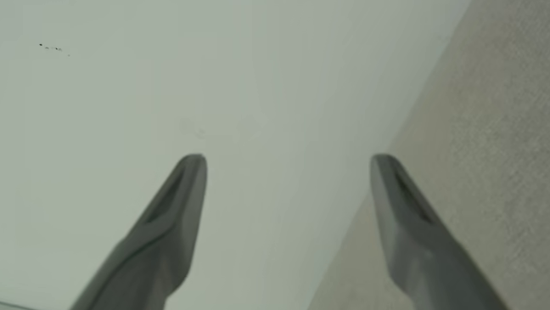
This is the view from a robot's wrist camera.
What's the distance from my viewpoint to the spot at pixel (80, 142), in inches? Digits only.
30
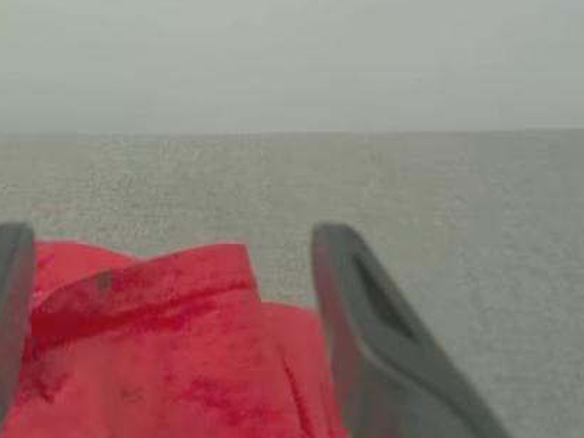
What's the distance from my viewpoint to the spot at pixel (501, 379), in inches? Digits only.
11
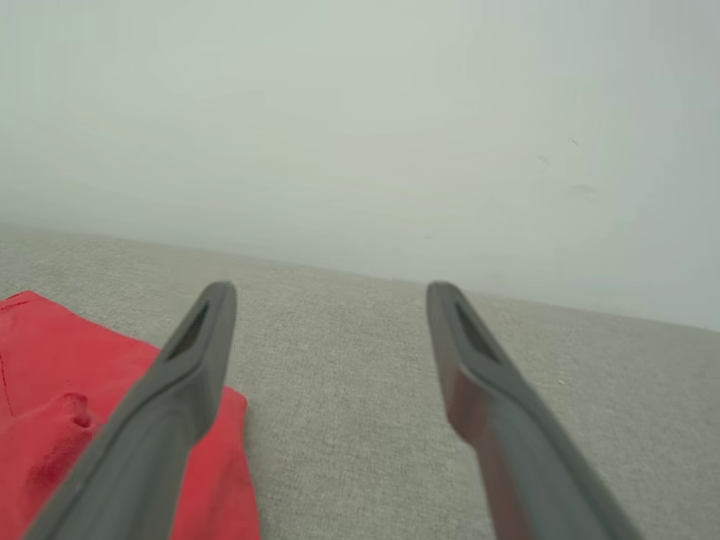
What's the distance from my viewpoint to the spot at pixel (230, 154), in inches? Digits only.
24
